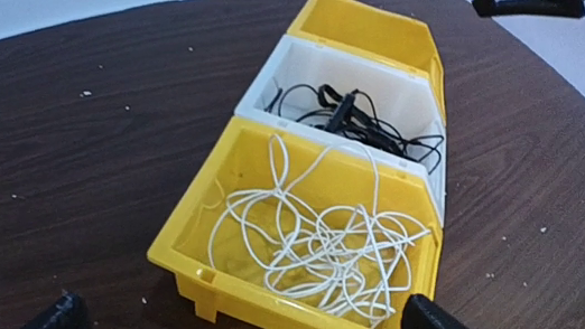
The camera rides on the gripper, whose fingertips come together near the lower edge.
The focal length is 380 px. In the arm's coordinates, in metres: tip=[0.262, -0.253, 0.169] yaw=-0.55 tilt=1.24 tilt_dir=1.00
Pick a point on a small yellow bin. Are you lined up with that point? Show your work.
Small yellow bin: pixel (382, 36)
Where the gripper would land if it went straight down: below the picture
Offset right in the picture ≈ 0.169 m
Offset up in the picture ≈ 0.346 m
Picture right, in the arm's axes = (cos(yaw), sin(yaw)) = (cos(-0.55), sin(-0.55)) = (0.853, -0.523)
Picture up, in the arm's axes = (-sin(yaw), cos(yaw)) = (0.523, 0.853)
Move = offset right × picture right + offset up × picture up = 0.169 × (0.853, -0.523) + 0.346 × (0.523, 0.853) = (0.325, 0.207) m
New position = tip + move = (0.262, -0.253) + (0.325, 0.207) = (0.587, -0.046) m
Length of the move = √(0.325² + 0.207²) = 0.385 m
Lined up (within 0.02 m)? 0.385 ≥ 0.02, so no
